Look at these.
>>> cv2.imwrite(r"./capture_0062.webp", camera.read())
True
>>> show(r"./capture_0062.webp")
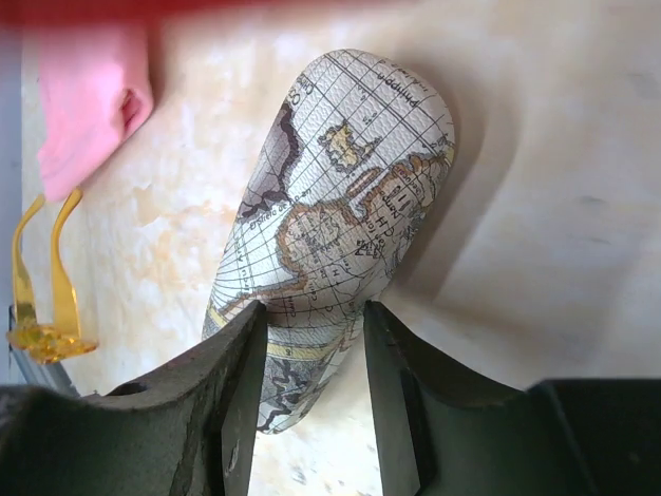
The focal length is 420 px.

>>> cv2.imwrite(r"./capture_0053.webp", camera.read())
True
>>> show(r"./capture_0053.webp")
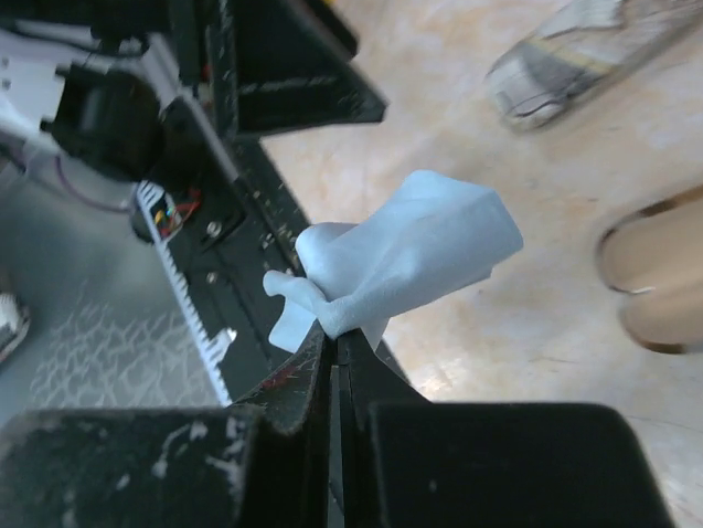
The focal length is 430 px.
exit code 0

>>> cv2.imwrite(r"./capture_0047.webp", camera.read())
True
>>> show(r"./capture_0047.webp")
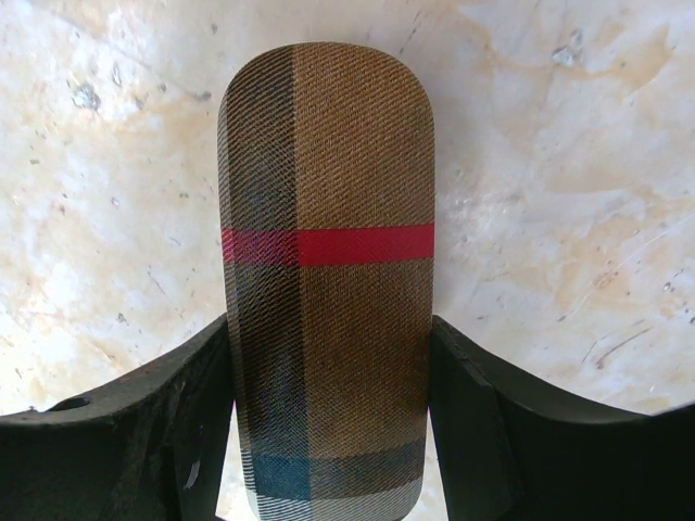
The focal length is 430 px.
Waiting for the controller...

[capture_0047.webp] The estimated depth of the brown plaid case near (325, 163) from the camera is 11.4 cm.
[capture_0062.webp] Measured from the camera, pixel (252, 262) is 14.6 cm away.
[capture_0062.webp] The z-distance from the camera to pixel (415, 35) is 14.3 cm.
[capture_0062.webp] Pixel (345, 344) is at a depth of 15.3 cm.
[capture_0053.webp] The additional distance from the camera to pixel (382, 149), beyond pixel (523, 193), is 6.1 cm.
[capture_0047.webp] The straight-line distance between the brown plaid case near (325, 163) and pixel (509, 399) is 7.3 cm.
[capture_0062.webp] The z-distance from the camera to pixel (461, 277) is 13.9 cm.
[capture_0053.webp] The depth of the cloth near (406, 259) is 13.1 cm.
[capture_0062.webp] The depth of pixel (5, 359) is 62.6 cm.
